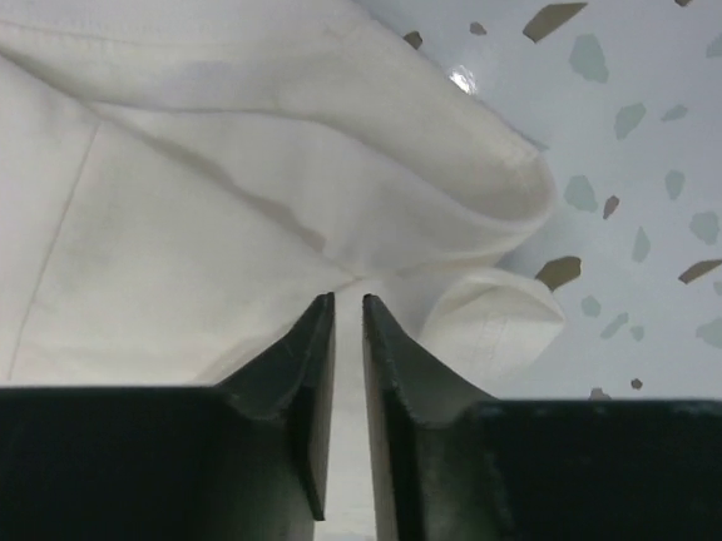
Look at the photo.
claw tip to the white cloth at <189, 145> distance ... 2.6 inches.
